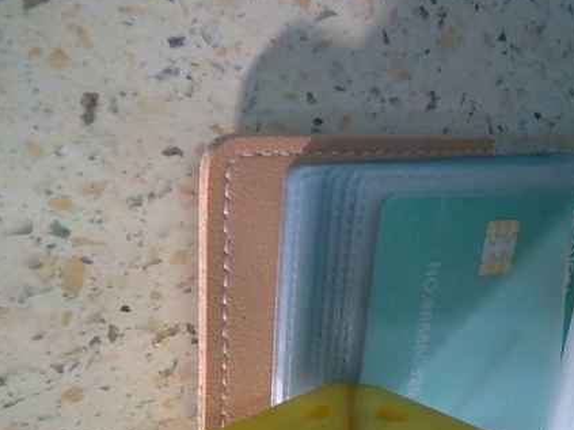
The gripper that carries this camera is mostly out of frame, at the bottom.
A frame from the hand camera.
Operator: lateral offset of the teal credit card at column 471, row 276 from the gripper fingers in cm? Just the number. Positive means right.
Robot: 2.3
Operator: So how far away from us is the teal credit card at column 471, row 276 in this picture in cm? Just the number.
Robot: 10.0
